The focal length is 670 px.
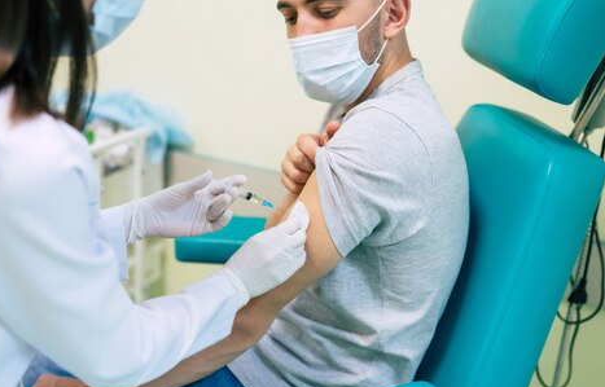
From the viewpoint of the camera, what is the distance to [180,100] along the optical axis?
7.16 ft

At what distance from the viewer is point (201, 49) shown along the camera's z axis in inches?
82.4

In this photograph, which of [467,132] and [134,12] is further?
[467,132]

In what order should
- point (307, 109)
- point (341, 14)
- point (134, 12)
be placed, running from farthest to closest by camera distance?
1. point (307, 109)
2. point (341, 14)
3. point (134, 12)

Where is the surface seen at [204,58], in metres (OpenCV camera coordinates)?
(-0.31, -0.42, 2.10)

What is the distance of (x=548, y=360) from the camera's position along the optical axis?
191cm

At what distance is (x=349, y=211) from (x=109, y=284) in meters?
0.43

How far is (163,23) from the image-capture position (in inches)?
83.8

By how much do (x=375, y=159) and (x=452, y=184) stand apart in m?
0.18

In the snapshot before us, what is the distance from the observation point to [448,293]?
1249 mm

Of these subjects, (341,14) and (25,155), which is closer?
(25,155)

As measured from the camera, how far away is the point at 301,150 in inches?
49.5

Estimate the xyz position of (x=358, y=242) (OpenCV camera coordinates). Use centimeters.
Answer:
(9, 8, 112)

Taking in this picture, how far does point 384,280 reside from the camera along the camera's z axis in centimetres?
121

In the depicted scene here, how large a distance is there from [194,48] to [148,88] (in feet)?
0.79

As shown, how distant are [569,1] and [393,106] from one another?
31 cm

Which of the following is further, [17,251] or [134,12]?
[134,12]

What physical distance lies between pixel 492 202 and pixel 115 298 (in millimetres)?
724

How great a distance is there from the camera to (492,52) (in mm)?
1257

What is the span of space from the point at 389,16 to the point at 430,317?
0.57 metres

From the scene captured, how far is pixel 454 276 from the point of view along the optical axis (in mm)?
1236

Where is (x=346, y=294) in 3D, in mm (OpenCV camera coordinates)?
(79, 183, 1228)

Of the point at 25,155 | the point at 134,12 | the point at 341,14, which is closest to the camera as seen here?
the point at 25,155
